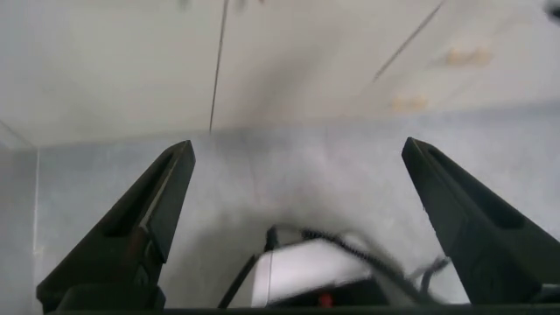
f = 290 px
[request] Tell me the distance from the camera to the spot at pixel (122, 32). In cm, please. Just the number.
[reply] 39.8
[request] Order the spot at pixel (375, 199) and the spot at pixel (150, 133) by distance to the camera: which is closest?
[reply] spot at pixel (150, 133)
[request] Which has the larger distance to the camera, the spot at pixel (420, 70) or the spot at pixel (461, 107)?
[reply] spot at pixel (461, 107)
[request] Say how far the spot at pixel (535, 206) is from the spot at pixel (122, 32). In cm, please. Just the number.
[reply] 158.5
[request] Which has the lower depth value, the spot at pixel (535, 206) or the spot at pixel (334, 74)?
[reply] spot at pixel (334, 74)
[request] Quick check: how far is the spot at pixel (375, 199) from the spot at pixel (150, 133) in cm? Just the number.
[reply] 72.1
